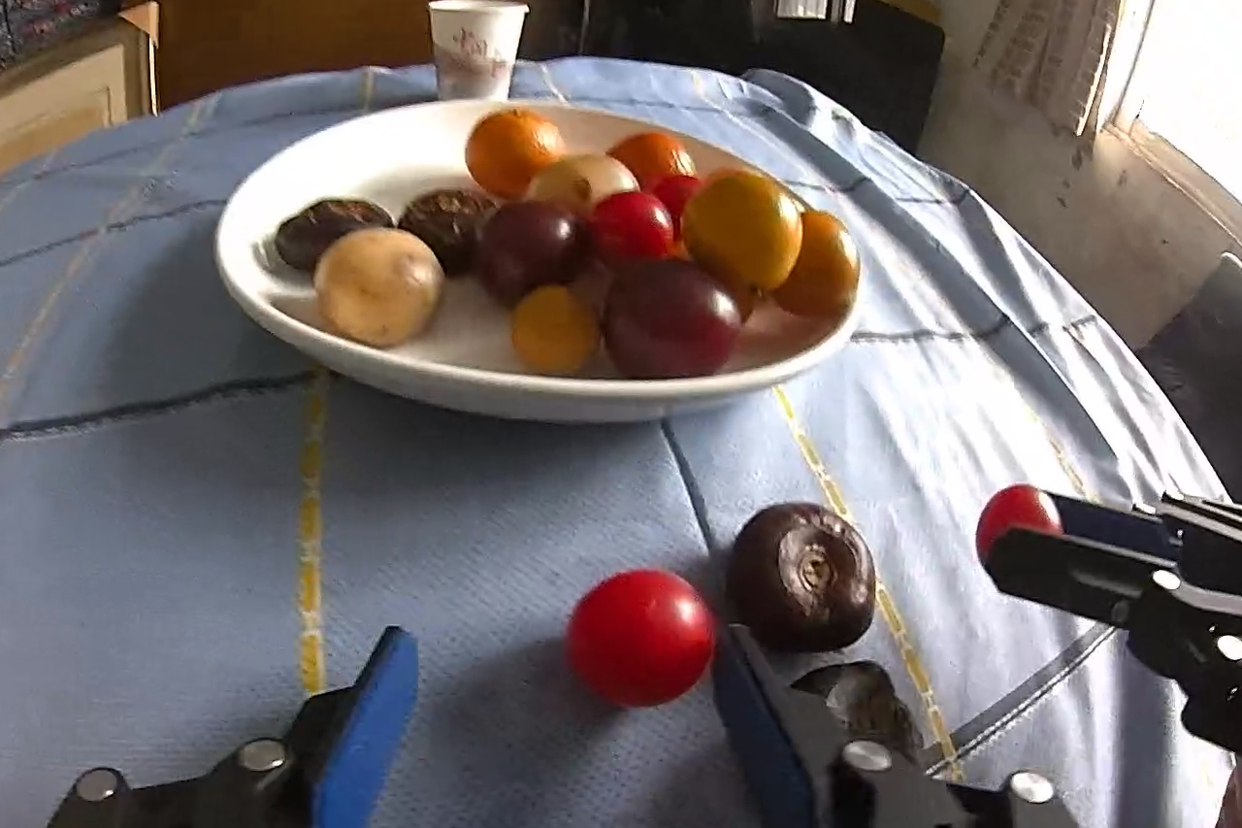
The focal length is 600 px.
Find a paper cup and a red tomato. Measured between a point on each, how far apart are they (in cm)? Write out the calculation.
Paper cup: pixel (474, 61), depth ≈ 34.4 cm
Red tomato: pixel (639, 636), depth ≈ 11.7 cm
Difference across the image ≈ 34.7 cm
Depth difference = 34.4 - 11.7 = 22.7 cm
Straight-line distance = √(difference across the image² + depth difference²) = √(34.7² + 22.7²) = 41.5 cm
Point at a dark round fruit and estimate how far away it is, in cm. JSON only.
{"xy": [802, 576], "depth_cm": 13.8}
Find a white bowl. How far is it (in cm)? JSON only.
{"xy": [477, 396], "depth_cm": 14.3}
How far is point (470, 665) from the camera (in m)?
0.136
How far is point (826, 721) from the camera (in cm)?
8.3
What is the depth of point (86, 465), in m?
0.153
